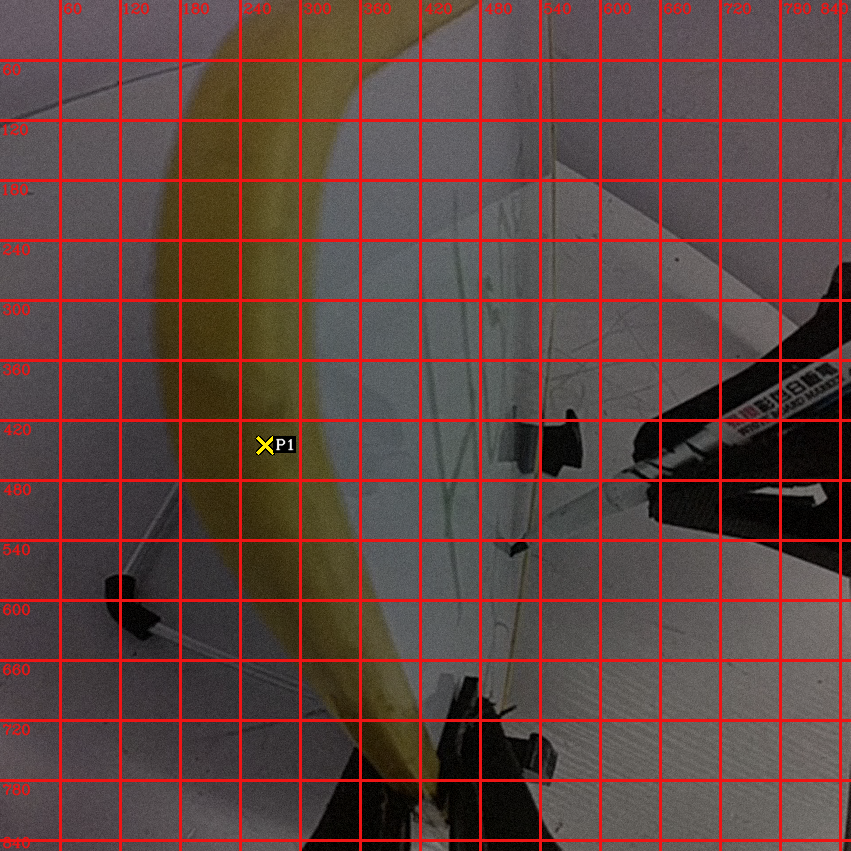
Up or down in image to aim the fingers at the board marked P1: up
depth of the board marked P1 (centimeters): 5
